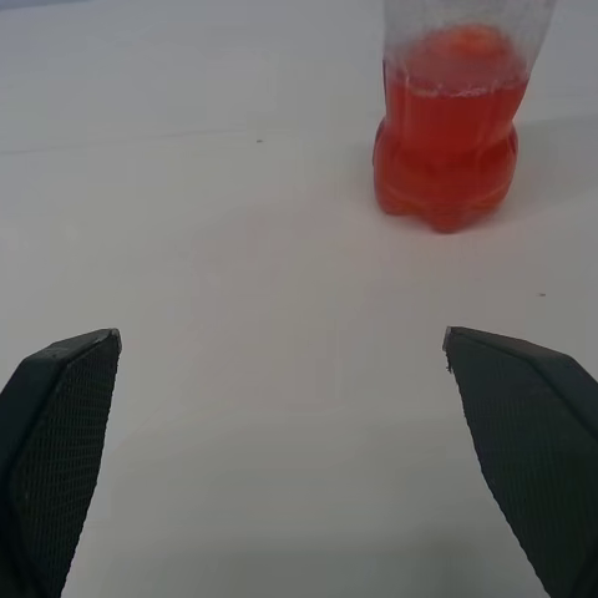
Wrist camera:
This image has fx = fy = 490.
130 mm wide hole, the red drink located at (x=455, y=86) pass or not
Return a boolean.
true
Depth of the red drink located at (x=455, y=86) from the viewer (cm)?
18.2 cm.
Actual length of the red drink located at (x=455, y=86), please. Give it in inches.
That's around 3.1 in.
